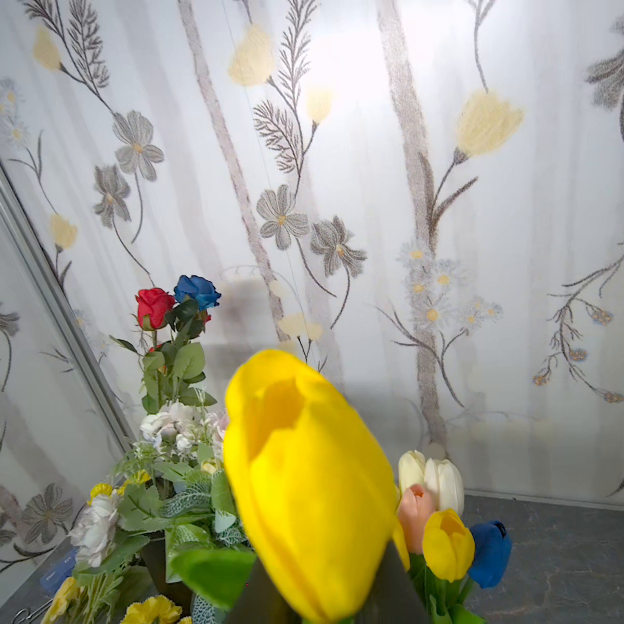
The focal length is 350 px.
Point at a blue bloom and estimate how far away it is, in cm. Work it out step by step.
Position in the image: (192, 287)
Opposite edges: (176, 286), (219, 298)
Apparent span = sqrt((219 - 176)^2 + (298 - 286)^2) = 45 px
Actual span: about 6.6 cm
Depth = focal length * actual span / apparent span = 350 * 6.6 / 45 = 51.3 cm
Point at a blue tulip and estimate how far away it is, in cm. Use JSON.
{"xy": [490, 536], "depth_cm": 26.3}
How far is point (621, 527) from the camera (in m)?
0.533
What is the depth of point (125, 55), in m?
0.573
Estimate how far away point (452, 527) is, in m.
0.235
